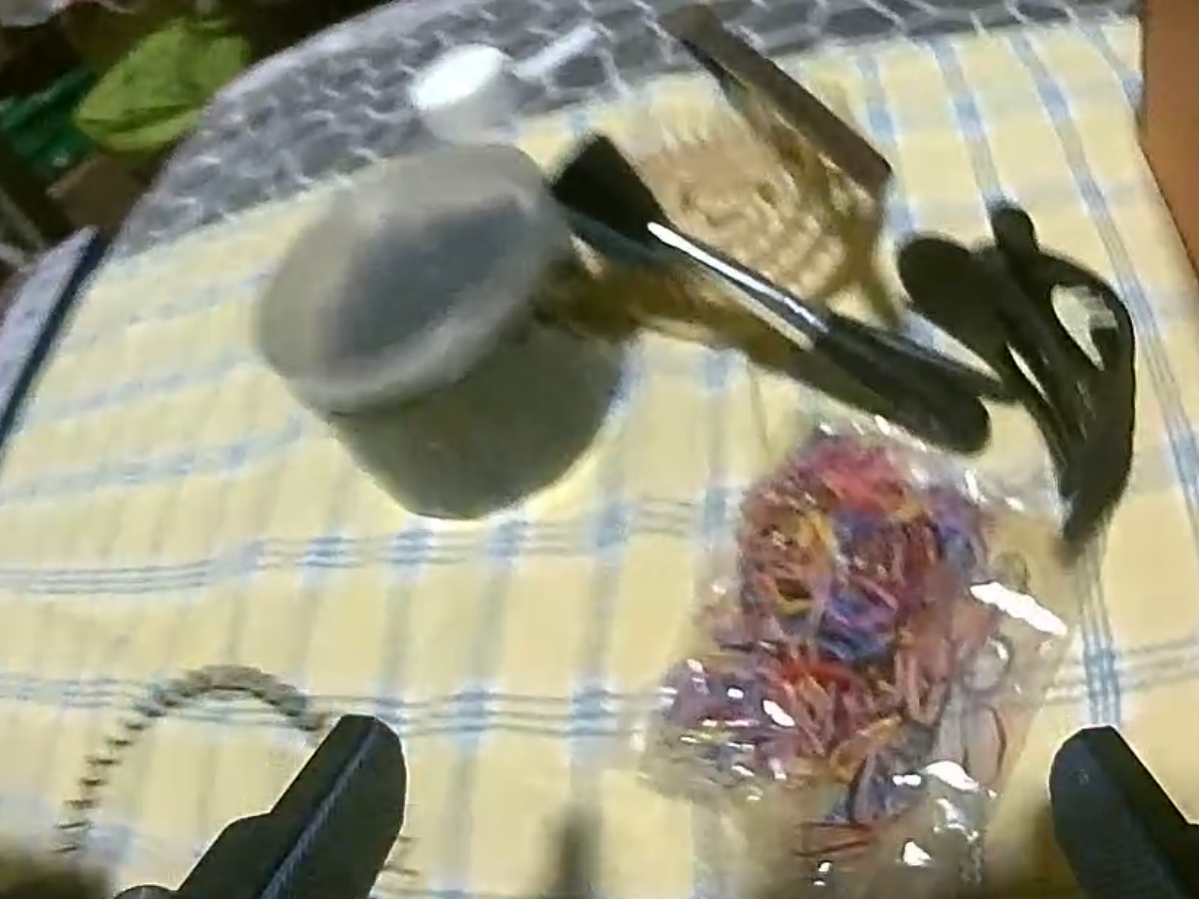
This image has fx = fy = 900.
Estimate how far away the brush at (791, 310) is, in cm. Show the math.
Actual size ≈ 11.8 cm
Opposite edges: (561, 167), (988, 433)
Size in pixels = √((988 - 561)² + (433 - 167)²) = 503 px
Distance = focal length × actual size / size in pixels = 900 × 11.8 / 503 = 21.1 cm
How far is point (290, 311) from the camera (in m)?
0.20
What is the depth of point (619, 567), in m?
0.21
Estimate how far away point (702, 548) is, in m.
0.20
